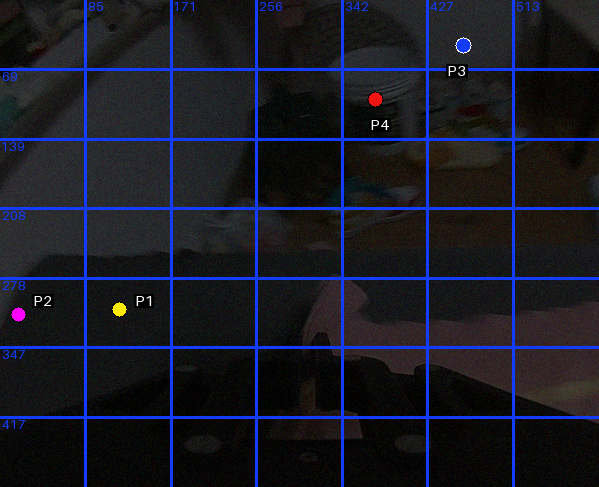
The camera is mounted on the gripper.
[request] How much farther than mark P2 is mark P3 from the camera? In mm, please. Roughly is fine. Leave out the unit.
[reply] 693
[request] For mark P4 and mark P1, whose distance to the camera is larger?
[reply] mark P4
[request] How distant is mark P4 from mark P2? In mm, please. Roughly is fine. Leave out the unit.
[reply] 878
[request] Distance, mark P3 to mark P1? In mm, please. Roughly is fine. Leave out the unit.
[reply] 1314
